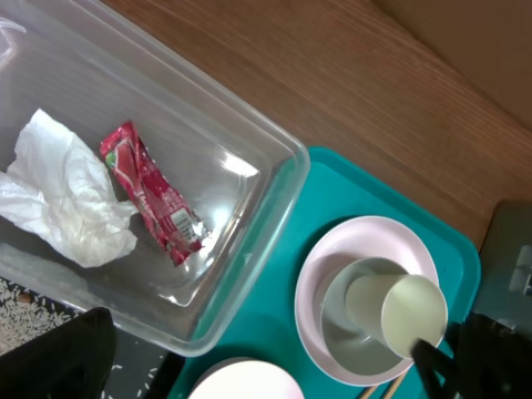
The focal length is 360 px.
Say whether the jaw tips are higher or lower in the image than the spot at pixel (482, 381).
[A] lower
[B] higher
[B]
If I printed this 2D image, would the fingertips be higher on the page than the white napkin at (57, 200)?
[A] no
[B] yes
[A]
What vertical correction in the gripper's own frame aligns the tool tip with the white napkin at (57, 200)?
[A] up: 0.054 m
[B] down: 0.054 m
[B]
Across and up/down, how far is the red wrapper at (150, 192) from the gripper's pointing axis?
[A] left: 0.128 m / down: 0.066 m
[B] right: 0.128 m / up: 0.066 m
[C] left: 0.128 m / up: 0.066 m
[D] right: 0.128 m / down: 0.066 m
[A]
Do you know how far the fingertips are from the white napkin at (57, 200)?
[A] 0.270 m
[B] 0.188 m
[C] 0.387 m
[A]
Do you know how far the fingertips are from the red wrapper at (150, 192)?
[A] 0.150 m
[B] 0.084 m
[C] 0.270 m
[C]
